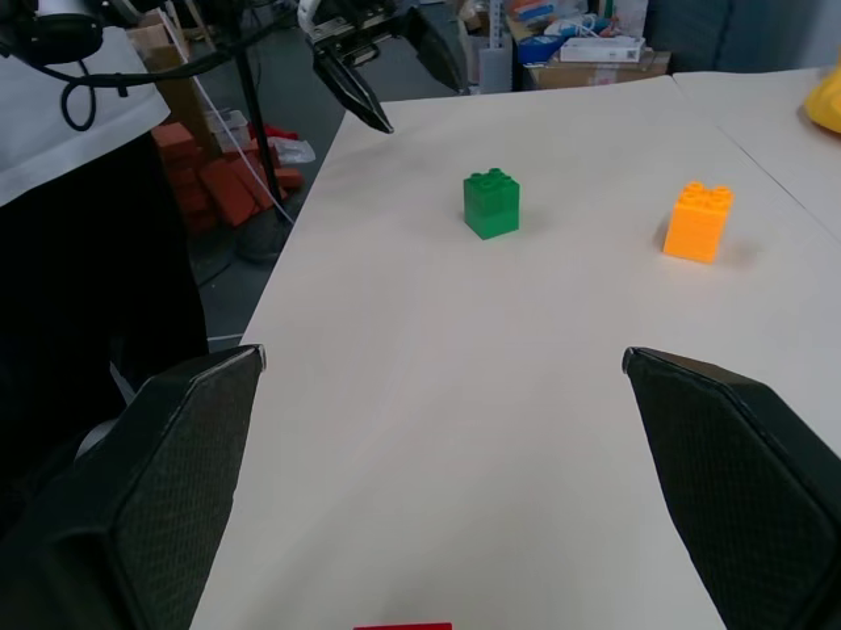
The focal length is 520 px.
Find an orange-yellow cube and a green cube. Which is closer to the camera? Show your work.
Orange-yellow cube: pixel (702, 209), depth ≈ 32.7 cm
Green cube: pixel (492, 193), depth ≈ 36.7 cm
Comparison: 32.7 < 36.7
Answer: orange-yellow cube
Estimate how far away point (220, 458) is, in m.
0.079
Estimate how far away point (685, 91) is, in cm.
60.0
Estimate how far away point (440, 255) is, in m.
0.376
